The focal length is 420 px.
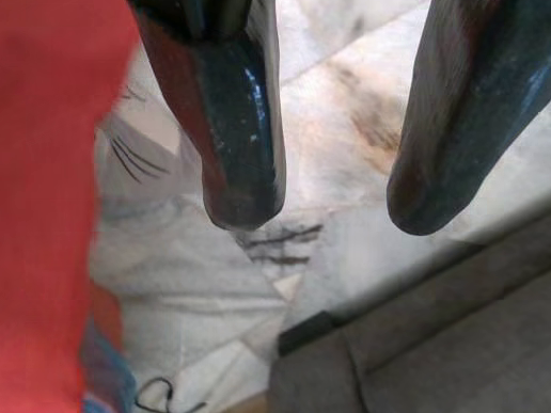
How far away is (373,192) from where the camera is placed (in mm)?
808

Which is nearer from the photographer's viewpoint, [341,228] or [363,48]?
[363,48]

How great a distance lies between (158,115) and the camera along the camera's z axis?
0.630m

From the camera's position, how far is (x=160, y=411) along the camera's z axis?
3.305 feet

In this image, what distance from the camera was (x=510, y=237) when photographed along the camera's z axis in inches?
32.02

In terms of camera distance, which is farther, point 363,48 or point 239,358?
point 239,358

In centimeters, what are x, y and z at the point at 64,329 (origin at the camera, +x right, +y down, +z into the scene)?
(-15.9, 9.3, 32.3)

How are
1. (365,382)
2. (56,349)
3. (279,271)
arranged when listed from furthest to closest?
1. (279,271)
2. (365,382)
3. (56,349)

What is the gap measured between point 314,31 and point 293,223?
1.135ft

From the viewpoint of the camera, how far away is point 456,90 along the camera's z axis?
2.32 inches

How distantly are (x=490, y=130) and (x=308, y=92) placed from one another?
0.661 m

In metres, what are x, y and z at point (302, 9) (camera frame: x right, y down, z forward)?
(0.042, -0.298, 0.637)

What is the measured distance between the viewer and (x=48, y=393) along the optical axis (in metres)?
0.315

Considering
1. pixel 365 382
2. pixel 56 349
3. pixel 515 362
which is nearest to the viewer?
pixel 56 349

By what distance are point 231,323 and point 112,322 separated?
0.791ft

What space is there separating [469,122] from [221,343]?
0.943 meters

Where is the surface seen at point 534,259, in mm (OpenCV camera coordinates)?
(492, 101, 759)

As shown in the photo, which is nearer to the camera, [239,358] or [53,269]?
[53,269]

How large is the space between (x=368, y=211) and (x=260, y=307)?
1.024ft

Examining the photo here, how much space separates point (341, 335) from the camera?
2.747ft

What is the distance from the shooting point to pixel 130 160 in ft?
1.928

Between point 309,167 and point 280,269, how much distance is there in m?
0.231

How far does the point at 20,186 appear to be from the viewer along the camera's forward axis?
0.318 m
